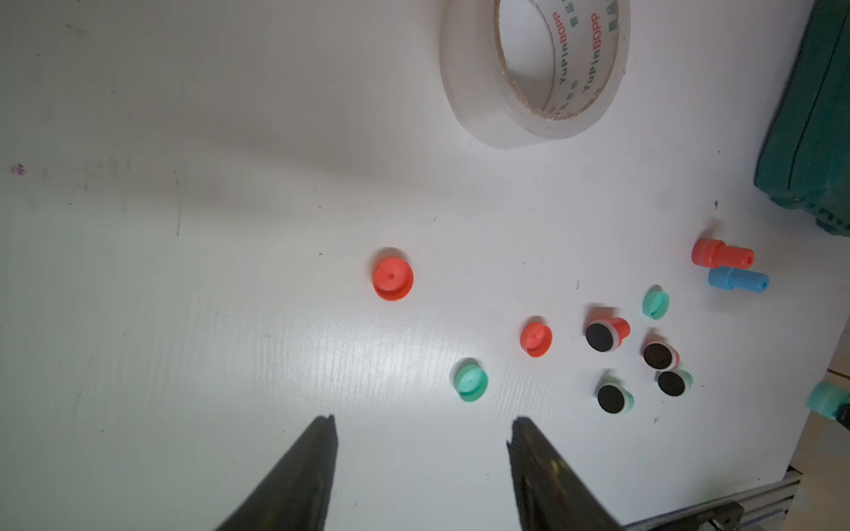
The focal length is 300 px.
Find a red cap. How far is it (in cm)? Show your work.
Pixel: (394, 273)
Edges: (392, 257), (392, 300)
Span in the image = 300 − 257 = 43 px
Physical span ≈ 2.6 cm
Distance = focal length × physical span / span in the image = 300 × 2.6 / 43 = 18.1 cm
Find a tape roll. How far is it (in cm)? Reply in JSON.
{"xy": [494, 109], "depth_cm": 15.7}
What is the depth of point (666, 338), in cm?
30.9
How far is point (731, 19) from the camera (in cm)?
25.0
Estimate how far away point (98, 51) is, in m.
0.13
